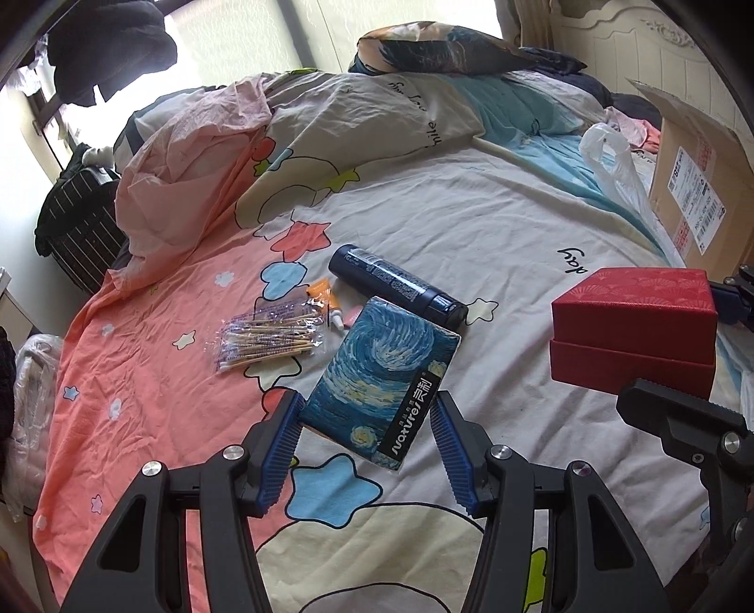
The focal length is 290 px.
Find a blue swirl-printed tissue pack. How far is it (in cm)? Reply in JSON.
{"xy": [377, 377], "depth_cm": 11.2}
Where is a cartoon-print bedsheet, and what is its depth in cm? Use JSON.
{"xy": [471, 226], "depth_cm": 29.4}
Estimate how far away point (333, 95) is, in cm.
37.6
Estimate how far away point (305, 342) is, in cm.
24.6
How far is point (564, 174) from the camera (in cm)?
32.3
